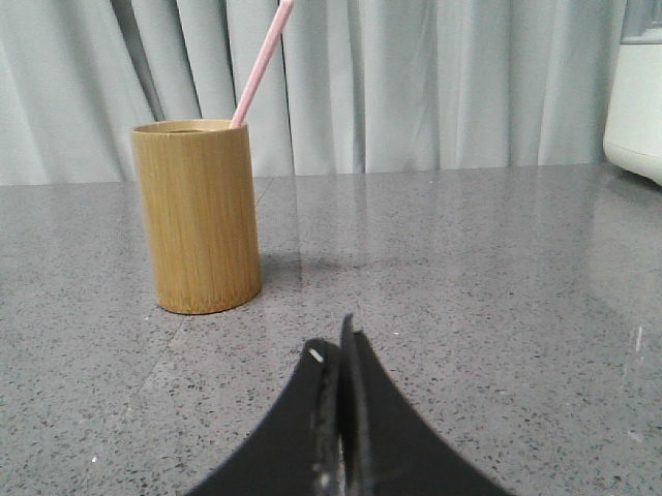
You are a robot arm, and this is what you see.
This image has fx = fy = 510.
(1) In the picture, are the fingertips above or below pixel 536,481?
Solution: In the picture, the fingertips are above pixel 536,481.
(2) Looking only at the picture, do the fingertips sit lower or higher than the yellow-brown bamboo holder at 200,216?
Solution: The fingertips are lower in the picture.
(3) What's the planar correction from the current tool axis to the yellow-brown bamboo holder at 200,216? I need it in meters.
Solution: You'd move 0.091 meters left and 0.038 meters down.
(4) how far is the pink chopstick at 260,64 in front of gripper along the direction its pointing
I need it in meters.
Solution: About 0.265 meters.
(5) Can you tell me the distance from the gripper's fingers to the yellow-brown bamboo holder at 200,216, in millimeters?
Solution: The yellow-brown bamboo holder at 200,216 is 250 millimeters away.
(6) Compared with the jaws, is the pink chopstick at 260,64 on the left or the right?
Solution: My answer: left.
